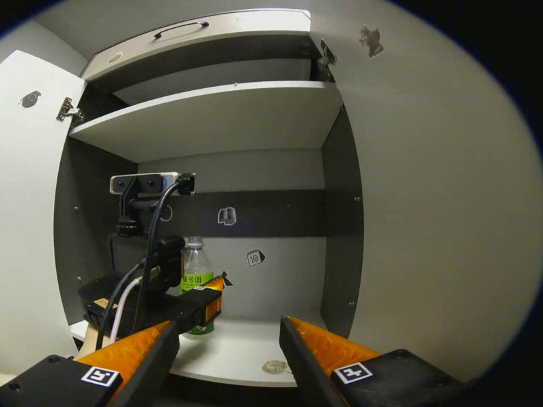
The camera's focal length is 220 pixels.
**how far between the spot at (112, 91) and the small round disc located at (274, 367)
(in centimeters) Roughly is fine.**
70 centimeters

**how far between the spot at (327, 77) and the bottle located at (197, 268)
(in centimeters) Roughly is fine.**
40 centimeters

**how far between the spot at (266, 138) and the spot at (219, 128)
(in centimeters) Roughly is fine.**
10 centimeters

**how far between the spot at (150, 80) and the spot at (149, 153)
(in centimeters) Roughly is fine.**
21 centimeters

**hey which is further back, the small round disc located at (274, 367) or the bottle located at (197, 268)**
the bottle

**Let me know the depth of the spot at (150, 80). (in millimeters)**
357 millimeters

